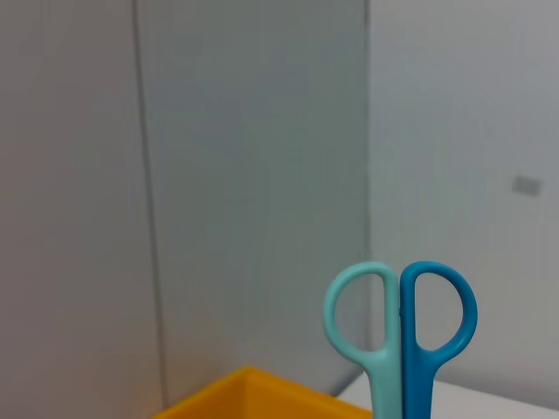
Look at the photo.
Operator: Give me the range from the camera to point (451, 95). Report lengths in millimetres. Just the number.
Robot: 667
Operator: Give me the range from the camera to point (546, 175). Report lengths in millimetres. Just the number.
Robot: 630
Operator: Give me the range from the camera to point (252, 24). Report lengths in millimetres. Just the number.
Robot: 498
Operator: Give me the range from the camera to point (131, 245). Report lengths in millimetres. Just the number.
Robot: 391
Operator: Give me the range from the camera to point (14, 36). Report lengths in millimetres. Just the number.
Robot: 311
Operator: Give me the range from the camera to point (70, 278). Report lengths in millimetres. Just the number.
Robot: 351
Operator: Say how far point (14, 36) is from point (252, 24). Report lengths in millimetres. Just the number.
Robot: 240
